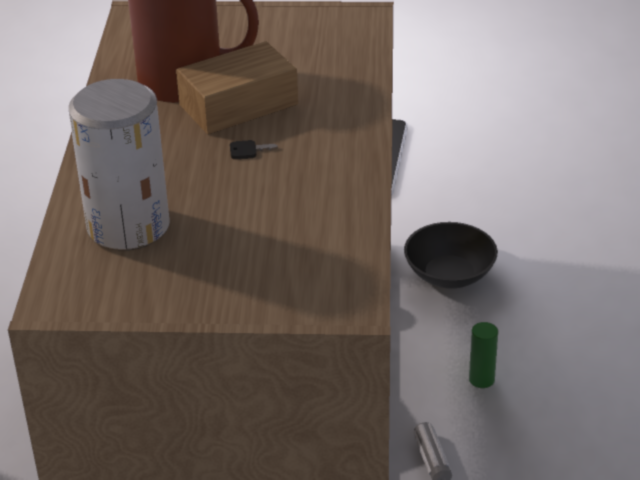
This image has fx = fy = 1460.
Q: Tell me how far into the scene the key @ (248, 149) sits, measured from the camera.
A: 124cm
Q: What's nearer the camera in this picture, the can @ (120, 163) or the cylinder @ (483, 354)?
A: The can
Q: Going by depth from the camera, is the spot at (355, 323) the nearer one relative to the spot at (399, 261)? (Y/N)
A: Y
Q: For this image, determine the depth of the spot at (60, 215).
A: 118cm
